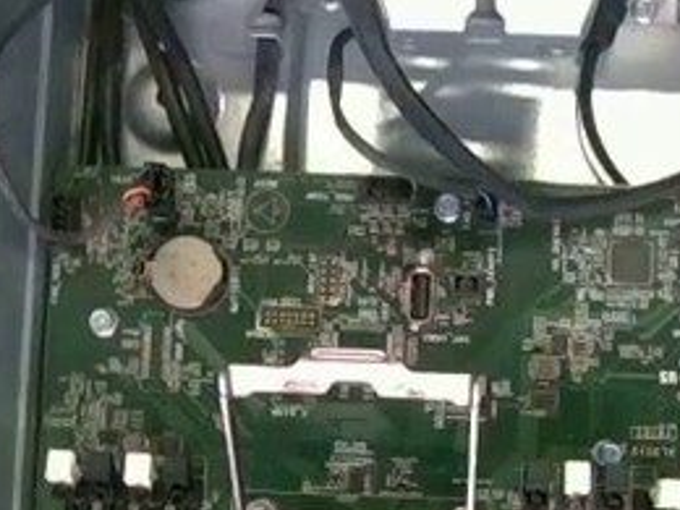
Query: What depth does the camera see the surface at (184, 448) at in mm? Answer in JSON.
Result: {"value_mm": 289}
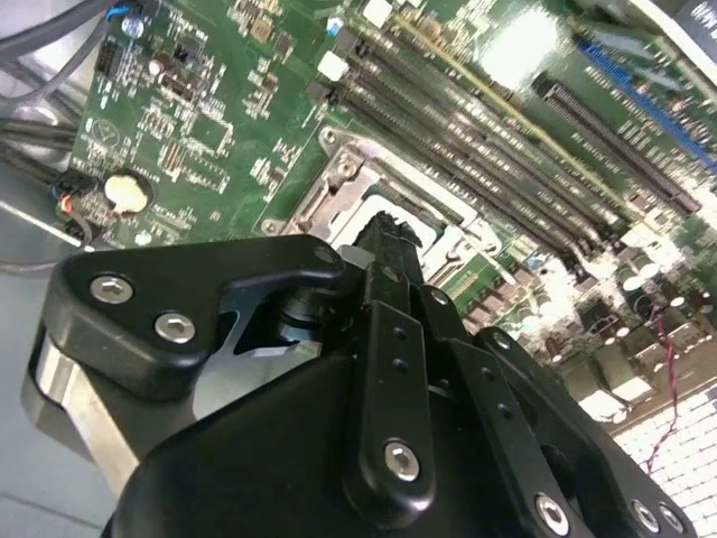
Query: What depth does the camera see the round coin battery @ (127, 191) at in mm? Answer in JSON.
Result: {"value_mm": 209}
